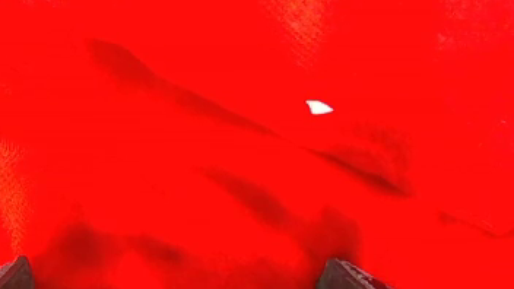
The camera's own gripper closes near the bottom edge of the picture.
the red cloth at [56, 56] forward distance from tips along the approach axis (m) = 0.038
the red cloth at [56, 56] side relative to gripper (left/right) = left
